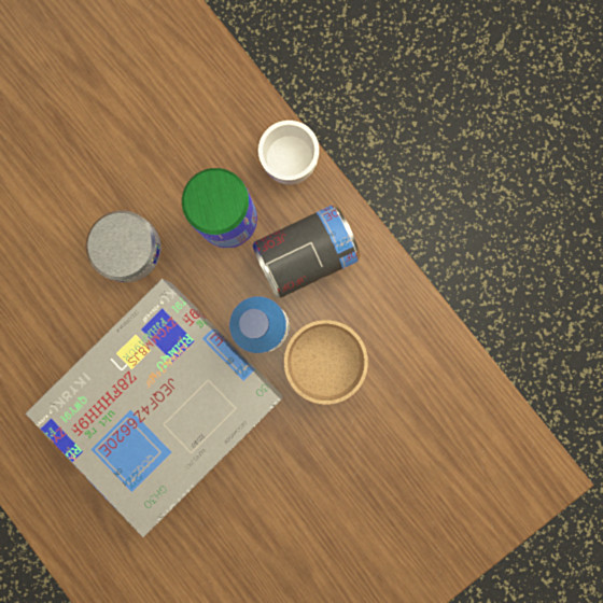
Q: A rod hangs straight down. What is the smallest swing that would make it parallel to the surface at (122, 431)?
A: 90 deg
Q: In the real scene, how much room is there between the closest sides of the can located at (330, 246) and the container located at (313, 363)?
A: 4 cm
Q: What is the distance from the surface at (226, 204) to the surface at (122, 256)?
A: 16 cm
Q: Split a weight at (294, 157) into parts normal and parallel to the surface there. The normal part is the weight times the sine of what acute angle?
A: 90 deg
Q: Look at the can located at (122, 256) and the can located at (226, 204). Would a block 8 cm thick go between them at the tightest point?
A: No
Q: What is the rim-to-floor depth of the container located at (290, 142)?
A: 3 cm
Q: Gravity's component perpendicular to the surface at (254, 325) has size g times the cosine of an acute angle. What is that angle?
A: 0 deg
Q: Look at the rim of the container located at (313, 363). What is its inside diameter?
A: 9 cm
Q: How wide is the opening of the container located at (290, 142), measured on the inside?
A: 6 cm
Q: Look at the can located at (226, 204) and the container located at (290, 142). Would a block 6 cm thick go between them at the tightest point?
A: No
